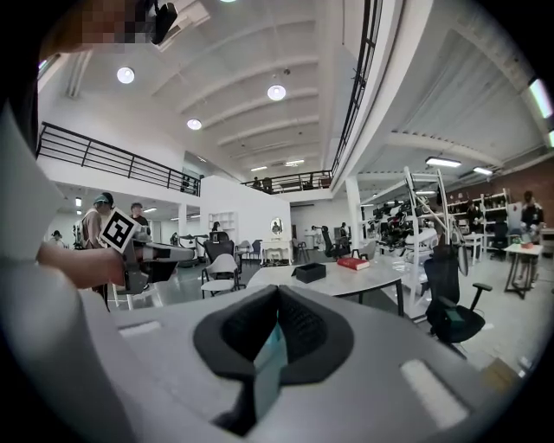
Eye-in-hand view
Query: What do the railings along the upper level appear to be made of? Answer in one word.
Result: Metal
Query: Tell me how far into the scene the surface at <305, 169> sits, measured from the camera. Measure in cm.
Result: 906
Query: The black box at <310, 272> is how far from the surface at <175, 293>, in cm?
Result: 300
Query: How much is the distance from the surface at <305, 169> to the surface at <203, 251>, in cm?
Result: 828
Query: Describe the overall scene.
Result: This is a wide-angle view of a large, open workshop or lab with a high white ceiling and an upper level. A gripper is in the foreground, with a table holding a black box and a red object just beyond it. Chairs, equipment, shelving and a few people are spread around the room.
Query: camera to the surface at <175, 293> distance pls
Measure in cm.
Result: 218
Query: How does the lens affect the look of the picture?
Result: Fisheye distortion with dark, rounded corners
